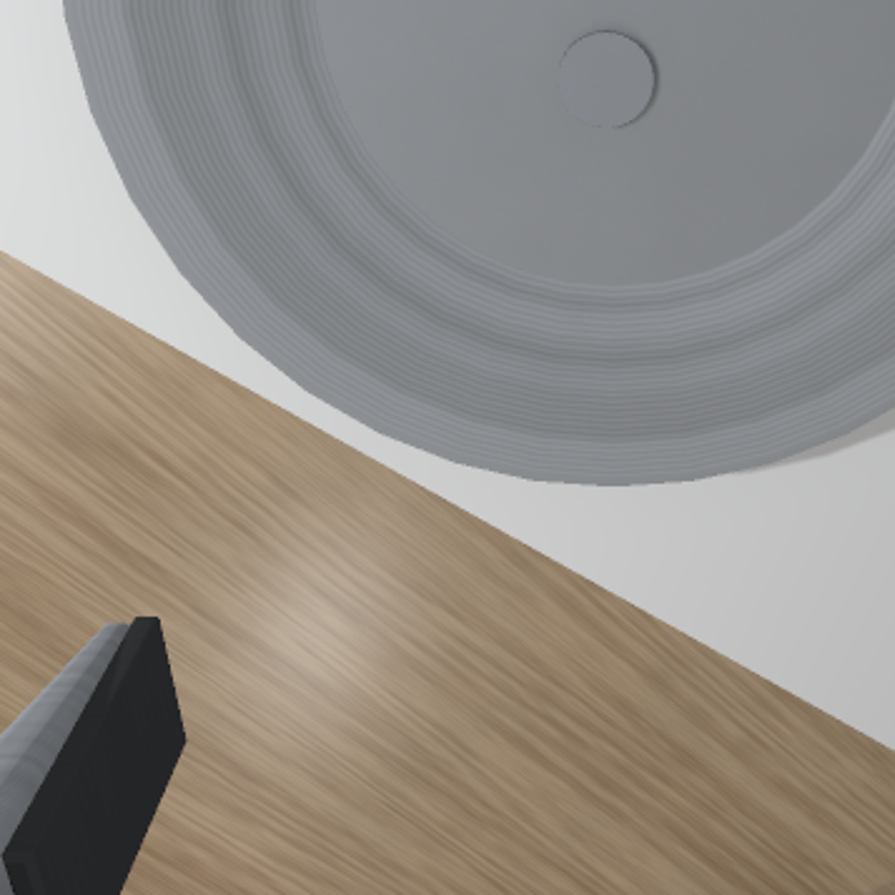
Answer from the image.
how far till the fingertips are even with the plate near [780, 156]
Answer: Approx. 22.5 cm.
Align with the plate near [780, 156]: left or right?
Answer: right
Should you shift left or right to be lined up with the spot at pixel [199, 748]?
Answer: The spot at pixel [199, 748]? left.
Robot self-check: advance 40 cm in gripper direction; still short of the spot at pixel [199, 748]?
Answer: no
